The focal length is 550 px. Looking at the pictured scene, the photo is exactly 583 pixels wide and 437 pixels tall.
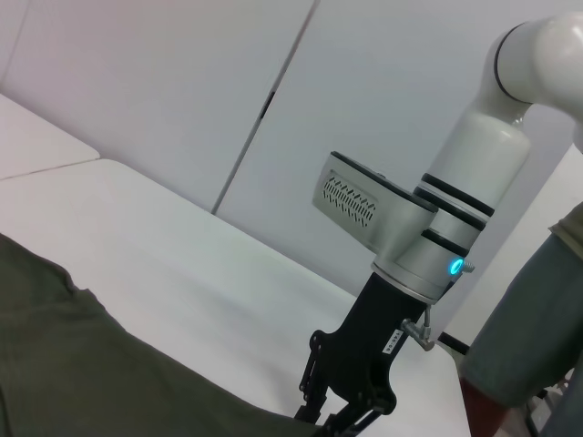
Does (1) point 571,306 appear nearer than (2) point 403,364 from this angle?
No

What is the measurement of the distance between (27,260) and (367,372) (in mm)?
298

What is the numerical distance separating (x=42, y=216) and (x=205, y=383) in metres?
0.263

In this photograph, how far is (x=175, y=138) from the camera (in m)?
0.793

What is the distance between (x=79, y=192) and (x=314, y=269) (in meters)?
0.337

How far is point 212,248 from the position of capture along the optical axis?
703mm

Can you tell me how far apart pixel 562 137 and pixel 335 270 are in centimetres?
34.5

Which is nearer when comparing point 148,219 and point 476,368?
point 148,219

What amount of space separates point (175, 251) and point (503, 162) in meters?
0.387

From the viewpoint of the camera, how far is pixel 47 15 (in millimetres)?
775

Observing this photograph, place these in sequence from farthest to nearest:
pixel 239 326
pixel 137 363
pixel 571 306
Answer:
pixel 571 306
pixel 239 326
pixel 137 363

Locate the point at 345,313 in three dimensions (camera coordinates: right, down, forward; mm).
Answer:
(78, 120, 725)

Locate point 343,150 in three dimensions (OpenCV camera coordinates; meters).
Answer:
(0.080, -0.098, 0.757)

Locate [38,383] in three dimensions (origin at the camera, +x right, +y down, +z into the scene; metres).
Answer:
(-0.162, 0.107, 0.369)

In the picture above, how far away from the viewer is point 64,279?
0.473m

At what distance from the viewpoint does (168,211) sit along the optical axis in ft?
2.423

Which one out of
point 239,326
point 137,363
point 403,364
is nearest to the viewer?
point 137,363

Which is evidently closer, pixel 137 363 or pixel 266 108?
pixel 137 363

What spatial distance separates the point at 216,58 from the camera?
75.2cm

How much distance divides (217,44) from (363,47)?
7.62 inches

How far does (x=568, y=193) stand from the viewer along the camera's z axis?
203.0 centimetres

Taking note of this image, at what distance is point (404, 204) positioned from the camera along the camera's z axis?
37.4 cm

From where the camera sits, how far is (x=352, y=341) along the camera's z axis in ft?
1.352
